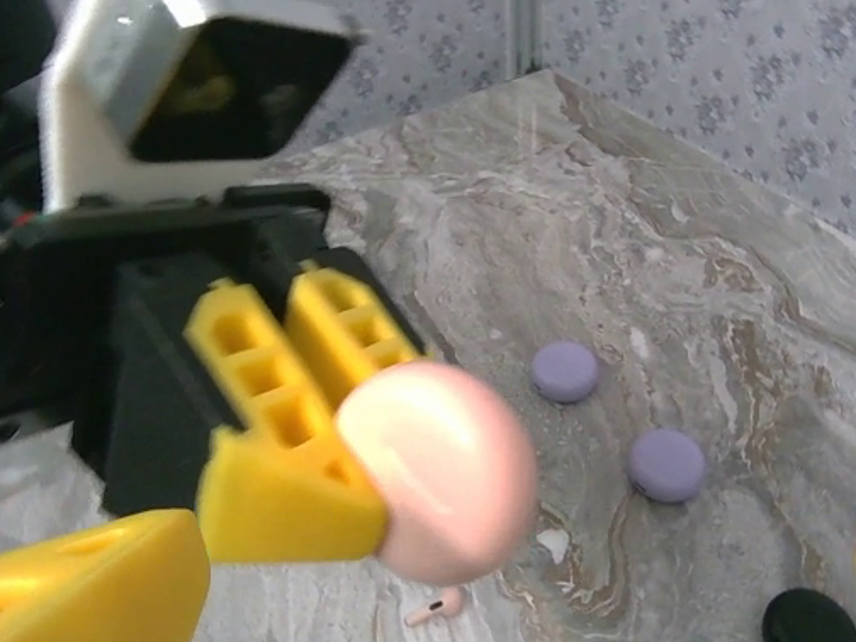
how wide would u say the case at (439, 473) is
Around 32 mm across.

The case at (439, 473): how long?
Best guess, 46 mm.

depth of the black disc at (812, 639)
Somewhere near 343 mm.

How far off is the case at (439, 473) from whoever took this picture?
Somewhere near 134 mm.

